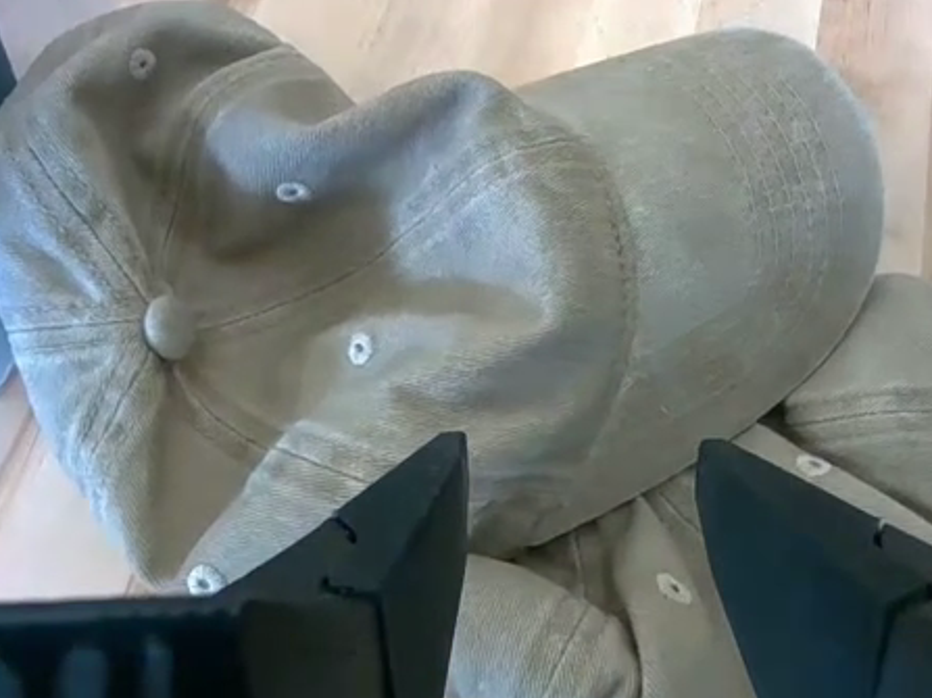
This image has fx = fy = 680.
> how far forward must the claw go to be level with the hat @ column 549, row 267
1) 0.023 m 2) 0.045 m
2
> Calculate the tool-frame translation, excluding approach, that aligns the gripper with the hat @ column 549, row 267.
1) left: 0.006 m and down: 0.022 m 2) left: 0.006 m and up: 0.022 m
2
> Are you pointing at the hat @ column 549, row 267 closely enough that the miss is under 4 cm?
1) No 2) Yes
2
